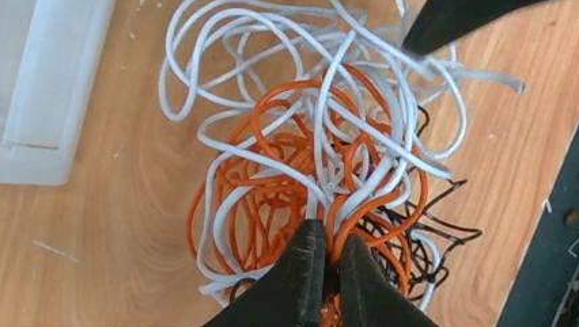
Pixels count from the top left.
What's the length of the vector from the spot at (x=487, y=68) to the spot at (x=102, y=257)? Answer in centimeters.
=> About 20 centimeters apart.
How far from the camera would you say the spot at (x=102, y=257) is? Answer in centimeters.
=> Estimated at 28 centimeters.
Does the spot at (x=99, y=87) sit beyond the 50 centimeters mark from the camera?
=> no
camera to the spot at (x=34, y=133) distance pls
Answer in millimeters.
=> 233 millimeters or so.
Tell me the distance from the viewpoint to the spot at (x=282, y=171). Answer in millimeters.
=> That's 151 millimeters.
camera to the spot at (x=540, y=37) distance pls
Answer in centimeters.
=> 27 centimeters or so.
